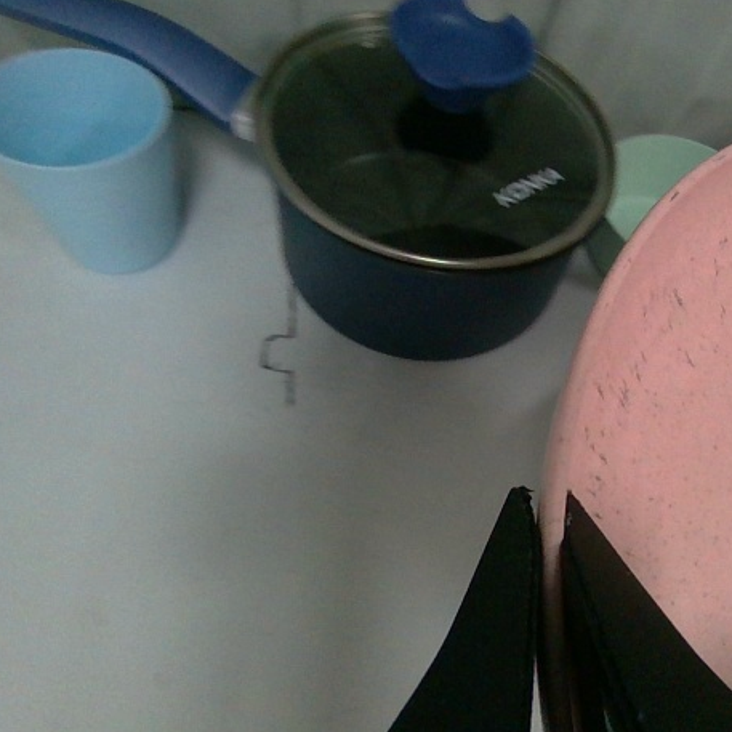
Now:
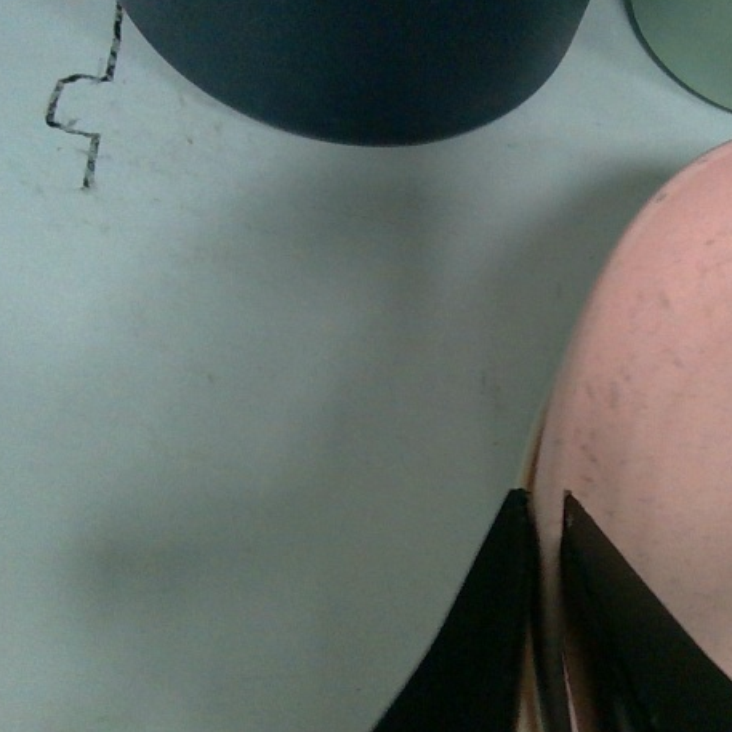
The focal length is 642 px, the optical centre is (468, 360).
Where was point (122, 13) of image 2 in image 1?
[295, 292]
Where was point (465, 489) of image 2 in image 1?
hidden
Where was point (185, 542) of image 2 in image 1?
[377, 604]
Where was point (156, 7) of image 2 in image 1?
[328, 302]
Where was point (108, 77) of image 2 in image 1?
[293, 335]
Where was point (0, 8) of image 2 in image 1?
[228, 300]
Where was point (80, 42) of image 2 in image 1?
[273, 314]
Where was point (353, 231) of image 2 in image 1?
[441, 415]
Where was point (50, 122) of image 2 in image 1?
[264, 366]
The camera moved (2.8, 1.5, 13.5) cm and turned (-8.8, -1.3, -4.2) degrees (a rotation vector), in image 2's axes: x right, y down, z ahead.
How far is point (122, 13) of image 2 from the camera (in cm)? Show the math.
In image 1: (295, 292)
Lens distortion: small
With the camera's turn undone = (295, 292) rotated by (8.8, 1.3, 4.2) degrees = (315, 178)
Disparity in x = 315 − 122 = 193 px
Pixels from centre = 315 − 468 = -153 px
Depth = (focal length × move right − pixels from centre × move ahead) / disparity = (642 × 2.8 − (-153) × 13.5) / 193 = (1797.6 − (-2065.5)) / 193 = 3863.1 / 193 = 20.0 cm
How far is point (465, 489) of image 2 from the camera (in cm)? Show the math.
In image 1: hidden, so can't triangulate
Depth ≈ 16.6 cm
